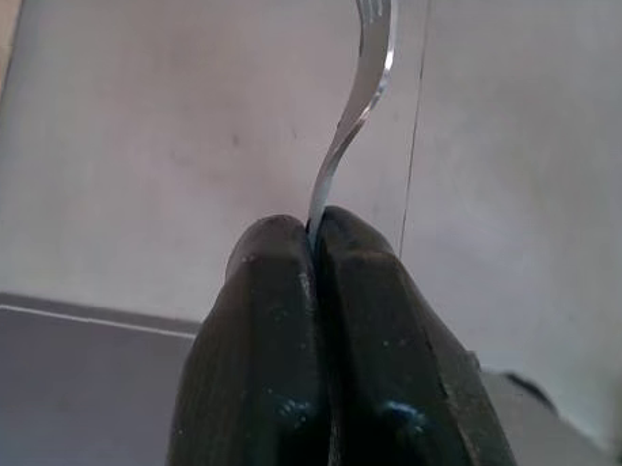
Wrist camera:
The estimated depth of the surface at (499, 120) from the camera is 69.2 cm.
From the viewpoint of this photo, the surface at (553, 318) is 67.1 cm away.
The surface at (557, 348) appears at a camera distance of 66.8 cm.
